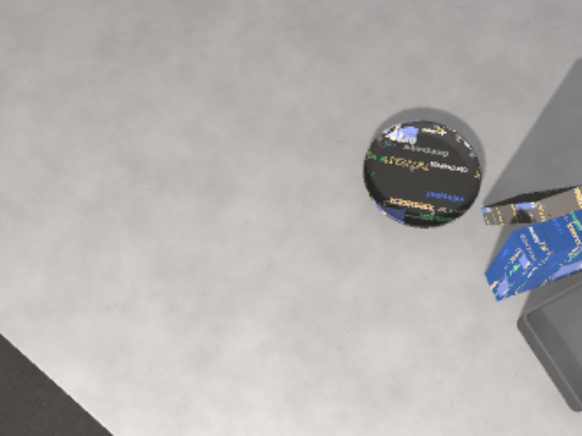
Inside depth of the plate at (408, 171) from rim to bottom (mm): 15
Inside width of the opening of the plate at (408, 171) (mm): 147
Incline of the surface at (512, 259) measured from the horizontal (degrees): 90
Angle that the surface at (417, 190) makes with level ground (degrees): 0
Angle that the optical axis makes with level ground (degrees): 68
